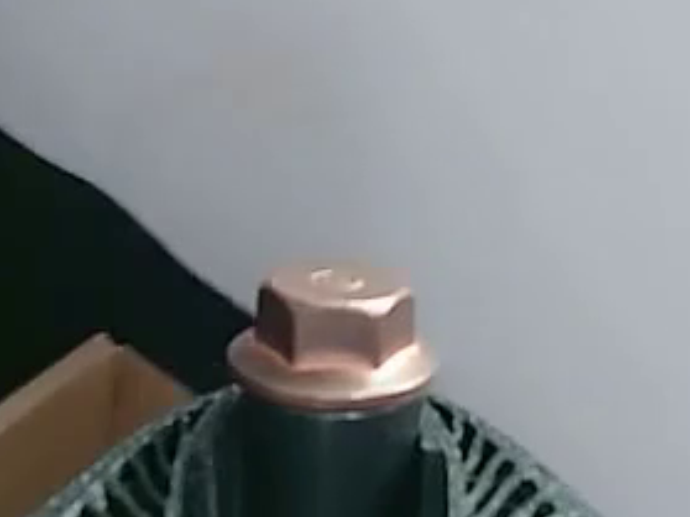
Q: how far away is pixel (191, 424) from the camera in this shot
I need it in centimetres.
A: 12.0cm
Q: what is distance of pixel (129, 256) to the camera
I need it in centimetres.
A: 34.9cm
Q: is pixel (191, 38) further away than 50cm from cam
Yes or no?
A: no
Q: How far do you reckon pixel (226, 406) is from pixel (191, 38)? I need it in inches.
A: 8.0in
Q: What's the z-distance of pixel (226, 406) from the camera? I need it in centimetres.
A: 12.2cm
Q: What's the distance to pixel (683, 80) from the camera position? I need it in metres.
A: 0.244m
